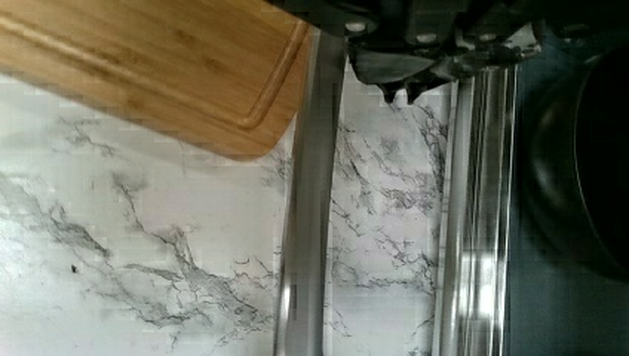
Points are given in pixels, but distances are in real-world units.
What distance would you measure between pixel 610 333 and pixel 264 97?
0.323 m

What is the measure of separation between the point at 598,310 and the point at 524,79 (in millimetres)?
189

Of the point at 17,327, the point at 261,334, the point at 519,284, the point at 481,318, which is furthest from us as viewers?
the point at 519,284

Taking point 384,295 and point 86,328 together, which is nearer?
point 86,328

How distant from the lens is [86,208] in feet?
0.794

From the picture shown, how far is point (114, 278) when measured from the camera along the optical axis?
245 millimetres

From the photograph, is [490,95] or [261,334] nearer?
[261,334]

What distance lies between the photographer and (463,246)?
1.058 feet

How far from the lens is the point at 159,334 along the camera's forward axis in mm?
252

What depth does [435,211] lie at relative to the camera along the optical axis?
0.339 m

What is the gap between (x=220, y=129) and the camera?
0.847ft

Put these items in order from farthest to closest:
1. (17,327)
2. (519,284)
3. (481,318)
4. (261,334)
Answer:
(519,284) > (481,318) > (261,334) > (17,327)

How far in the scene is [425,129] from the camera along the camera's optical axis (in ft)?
1.125

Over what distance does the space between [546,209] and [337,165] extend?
14.3 cm

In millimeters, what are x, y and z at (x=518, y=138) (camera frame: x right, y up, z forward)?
(140, 25, 327)

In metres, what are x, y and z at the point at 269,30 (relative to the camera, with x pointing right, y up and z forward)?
(-0.032, 0.087, 0.278)

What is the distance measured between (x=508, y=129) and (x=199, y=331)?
242 millimetres

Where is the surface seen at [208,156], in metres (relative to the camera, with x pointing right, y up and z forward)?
(-0.067, 0.010, 0.273)

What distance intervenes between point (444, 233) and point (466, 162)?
5.4cm

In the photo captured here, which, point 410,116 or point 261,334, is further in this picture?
point 410,116

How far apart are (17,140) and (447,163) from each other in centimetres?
27.4

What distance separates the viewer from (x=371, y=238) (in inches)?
12.50

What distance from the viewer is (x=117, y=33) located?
24.0cm
